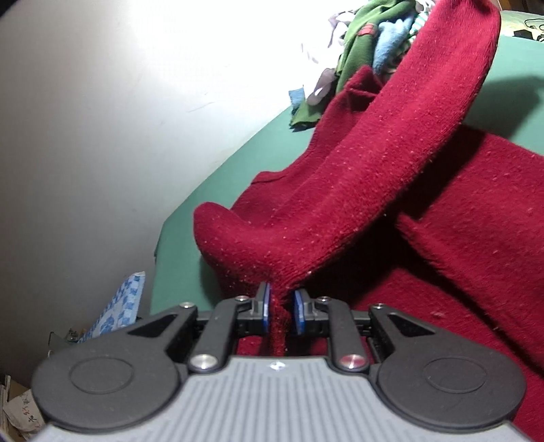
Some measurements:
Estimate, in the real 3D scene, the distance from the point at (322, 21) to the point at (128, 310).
67.6 centimetres
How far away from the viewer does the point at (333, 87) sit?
34.5 centimetres
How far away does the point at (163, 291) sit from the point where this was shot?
35.2 centimetres
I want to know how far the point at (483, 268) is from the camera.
10.0 centimetres
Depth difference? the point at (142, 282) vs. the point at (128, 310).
8.2 centimetres
